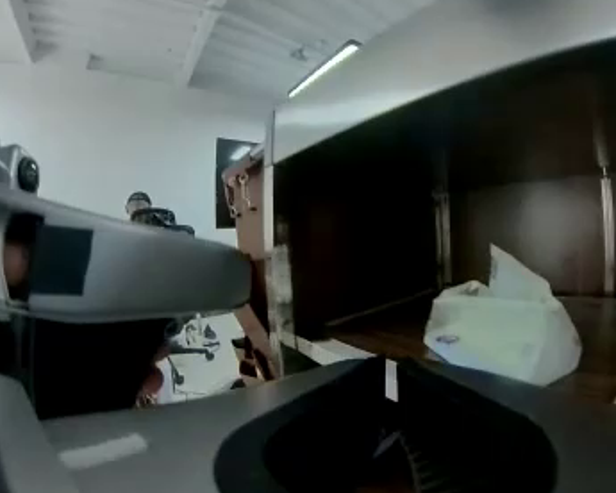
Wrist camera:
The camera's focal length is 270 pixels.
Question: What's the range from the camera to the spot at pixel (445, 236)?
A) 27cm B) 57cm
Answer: B)

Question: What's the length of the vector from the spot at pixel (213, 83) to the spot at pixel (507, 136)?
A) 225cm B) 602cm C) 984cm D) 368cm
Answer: D)

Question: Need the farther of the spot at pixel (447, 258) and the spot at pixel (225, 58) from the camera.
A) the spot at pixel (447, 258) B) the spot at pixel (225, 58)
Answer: B)

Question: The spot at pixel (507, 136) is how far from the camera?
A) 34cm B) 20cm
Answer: B)

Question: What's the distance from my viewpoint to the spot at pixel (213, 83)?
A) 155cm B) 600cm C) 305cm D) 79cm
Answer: C)

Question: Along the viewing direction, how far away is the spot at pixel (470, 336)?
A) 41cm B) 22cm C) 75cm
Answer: B)

